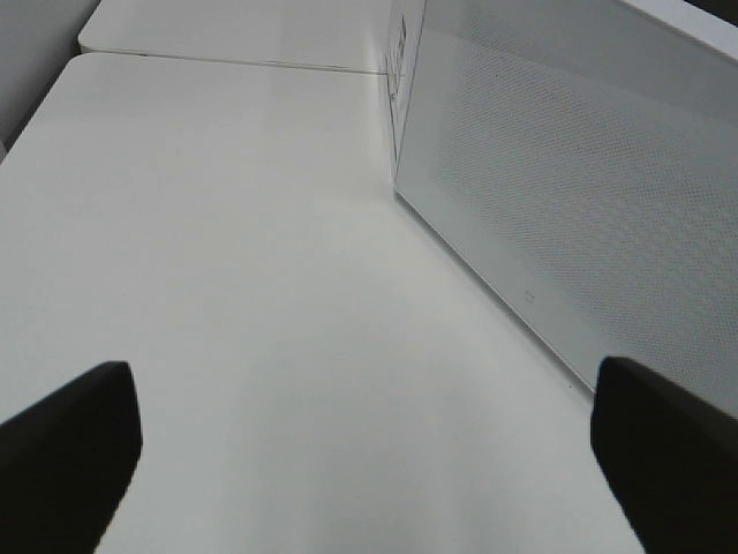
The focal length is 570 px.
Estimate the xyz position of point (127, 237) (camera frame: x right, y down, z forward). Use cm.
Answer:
(-19.6, -1.2, 46.8)

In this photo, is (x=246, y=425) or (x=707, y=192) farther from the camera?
(x=246, y=425)

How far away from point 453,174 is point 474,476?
223 millimetres

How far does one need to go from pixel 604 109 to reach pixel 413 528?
255 millimetres

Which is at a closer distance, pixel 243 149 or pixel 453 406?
pixel 453 406

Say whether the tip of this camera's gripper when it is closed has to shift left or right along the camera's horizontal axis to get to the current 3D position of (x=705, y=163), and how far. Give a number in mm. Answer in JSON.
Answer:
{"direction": "right", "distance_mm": 159}

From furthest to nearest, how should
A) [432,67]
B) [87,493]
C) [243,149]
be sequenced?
[243,149] → [432,67] → [87,493]

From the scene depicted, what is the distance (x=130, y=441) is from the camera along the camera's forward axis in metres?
0.12

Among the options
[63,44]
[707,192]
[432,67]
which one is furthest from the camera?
[63,44]

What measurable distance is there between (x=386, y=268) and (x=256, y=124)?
0.759ft

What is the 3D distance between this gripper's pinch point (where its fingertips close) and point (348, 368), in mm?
281

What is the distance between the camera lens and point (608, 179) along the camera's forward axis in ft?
1.05

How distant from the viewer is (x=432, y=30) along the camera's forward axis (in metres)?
0.41

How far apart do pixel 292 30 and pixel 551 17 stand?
489 millimetres

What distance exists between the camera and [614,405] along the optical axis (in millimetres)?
113

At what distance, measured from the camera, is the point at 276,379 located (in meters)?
0.39

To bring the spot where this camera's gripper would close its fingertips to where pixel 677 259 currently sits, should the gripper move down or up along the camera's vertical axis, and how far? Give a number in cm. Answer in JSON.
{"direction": "up", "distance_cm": 2.8}

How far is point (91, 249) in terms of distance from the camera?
456 millimetres

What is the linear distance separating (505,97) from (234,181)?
0.26m

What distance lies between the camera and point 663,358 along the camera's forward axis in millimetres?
328

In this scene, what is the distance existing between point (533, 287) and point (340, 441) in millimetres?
174

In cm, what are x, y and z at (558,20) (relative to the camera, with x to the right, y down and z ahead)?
(10.6, -12.8, 31.7)

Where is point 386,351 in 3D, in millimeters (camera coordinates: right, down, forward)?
(14, 72, 409)

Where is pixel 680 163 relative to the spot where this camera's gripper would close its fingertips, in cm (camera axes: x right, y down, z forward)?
(15.4, -7.5, 16.0)

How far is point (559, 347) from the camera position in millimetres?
410

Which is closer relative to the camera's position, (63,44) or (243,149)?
(243,149)

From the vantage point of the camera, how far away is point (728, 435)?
3.39 inches
